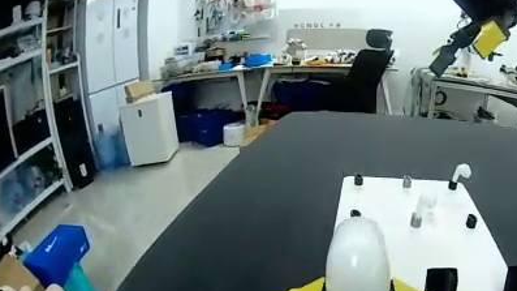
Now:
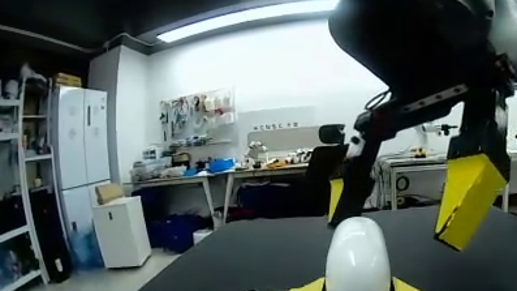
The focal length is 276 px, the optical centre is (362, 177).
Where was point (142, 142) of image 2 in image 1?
[174, 39]
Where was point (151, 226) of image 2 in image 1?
[181, 120]
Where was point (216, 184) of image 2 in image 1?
[252, 78]
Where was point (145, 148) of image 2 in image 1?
[177, 44]
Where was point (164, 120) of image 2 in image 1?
[199, 17]
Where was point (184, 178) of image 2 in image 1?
[218, 72]
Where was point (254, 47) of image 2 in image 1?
out of view
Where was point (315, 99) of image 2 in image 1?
[362, 3]
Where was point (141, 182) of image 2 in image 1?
[172, 77]
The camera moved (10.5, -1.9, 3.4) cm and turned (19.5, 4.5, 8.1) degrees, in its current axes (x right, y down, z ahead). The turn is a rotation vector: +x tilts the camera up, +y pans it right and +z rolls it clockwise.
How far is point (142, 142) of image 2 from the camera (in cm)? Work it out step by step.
Match in image 1: (174, 39)
Lens distortion: too large to triangulate
Depth by eye ≈ 279.0 cm
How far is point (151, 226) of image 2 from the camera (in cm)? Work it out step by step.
Match in image 1: (181, 120)
Lens distortion: too large to triangulate
Depth by eye ≈ 224.7 cm
